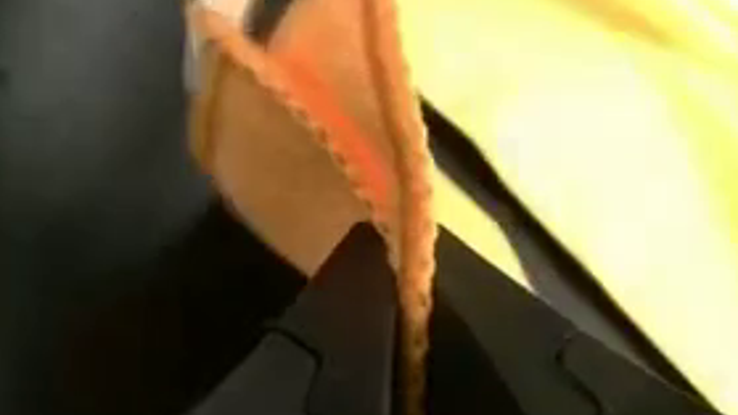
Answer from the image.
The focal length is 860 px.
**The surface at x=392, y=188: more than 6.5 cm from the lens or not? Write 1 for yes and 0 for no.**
1

